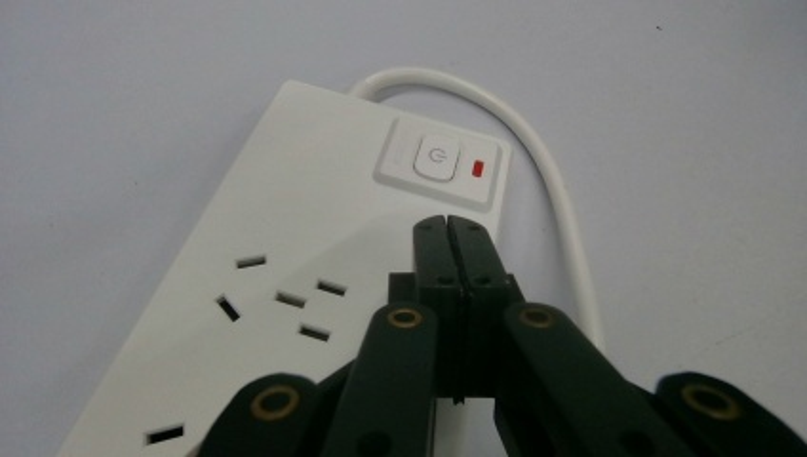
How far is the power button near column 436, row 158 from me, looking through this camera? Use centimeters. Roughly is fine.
13 centimeters, roughly.

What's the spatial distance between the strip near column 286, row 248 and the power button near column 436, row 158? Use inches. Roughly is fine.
About 2 inches, straight-line.

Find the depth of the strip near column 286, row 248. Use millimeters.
116 millimeters or so.

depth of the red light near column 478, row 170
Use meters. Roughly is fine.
It's about 0.14 meters away.

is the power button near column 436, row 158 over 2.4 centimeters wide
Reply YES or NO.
NO

